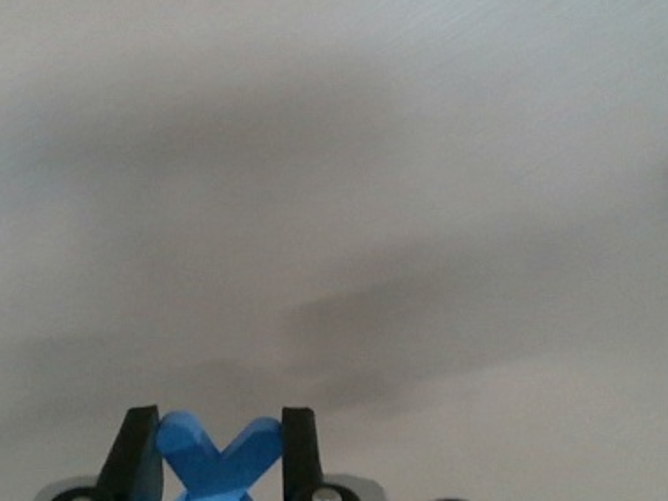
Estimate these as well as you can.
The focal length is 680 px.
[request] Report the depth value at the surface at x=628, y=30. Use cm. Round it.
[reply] 18 cm
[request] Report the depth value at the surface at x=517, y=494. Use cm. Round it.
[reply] 22 cm
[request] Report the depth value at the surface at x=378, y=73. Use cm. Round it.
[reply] 19 cm
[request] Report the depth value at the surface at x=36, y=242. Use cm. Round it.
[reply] 20 cm
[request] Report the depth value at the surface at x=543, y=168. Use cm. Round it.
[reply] 19 cm
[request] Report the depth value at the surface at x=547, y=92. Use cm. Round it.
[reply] 19 cm
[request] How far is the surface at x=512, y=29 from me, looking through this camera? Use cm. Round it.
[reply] 18 cm
